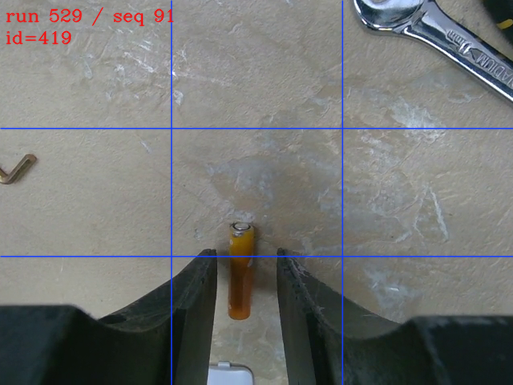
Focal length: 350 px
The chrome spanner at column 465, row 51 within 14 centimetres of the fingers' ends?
yes
